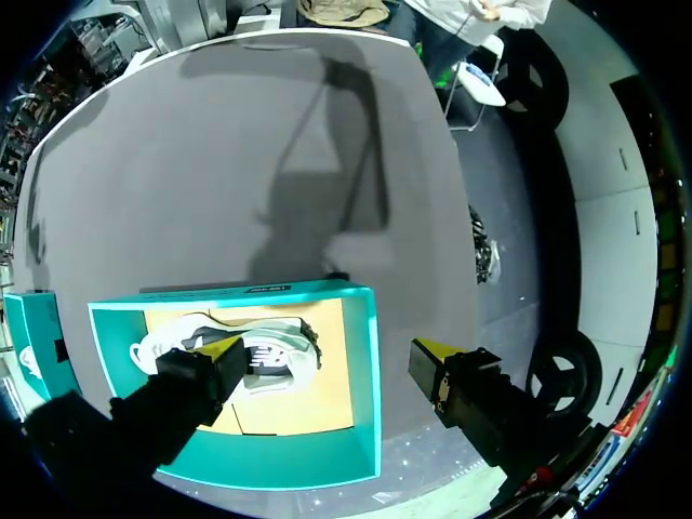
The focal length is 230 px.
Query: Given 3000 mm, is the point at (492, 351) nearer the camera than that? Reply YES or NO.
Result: YES
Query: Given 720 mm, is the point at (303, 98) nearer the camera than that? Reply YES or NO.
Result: YES
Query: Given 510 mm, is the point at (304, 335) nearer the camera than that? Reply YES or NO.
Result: YES
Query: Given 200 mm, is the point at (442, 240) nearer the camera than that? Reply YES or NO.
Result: NO
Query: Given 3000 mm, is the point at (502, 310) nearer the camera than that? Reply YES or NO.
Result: YES
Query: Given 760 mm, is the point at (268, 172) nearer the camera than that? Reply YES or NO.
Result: YES
